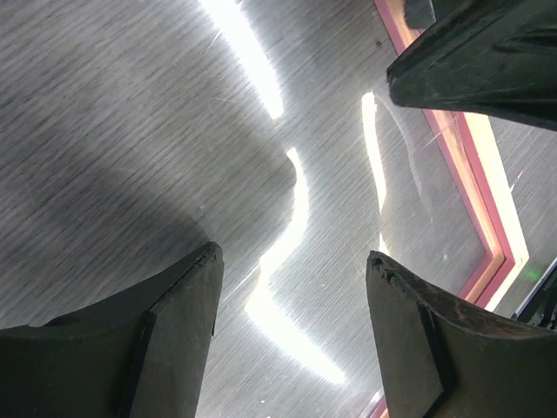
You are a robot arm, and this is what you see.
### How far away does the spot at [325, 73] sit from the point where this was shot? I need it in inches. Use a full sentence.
Relative to the camera, the spot at [325, 73] sits at a depth of 6.1 inches.

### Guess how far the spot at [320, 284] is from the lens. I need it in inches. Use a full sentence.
The estimated depth of the spot at [320, 284] from the camera is 7.6 inches.

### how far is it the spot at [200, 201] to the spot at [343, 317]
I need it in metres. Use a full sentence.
A string stretched from the spot at [200, 201] to the spot at [343, 317] would measure 0.115 metres.

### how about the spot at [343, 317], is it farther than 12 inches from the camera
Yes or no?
No.

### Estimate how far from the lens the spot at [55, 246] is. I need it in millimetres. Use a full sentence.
The spot at [55, 246] lies at roughly 123 millimetres from the camera.

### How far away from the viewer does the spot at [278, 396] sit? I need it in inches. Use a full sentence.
Measured from the camera, the spot at [278, 396] is 8.1 inches away.

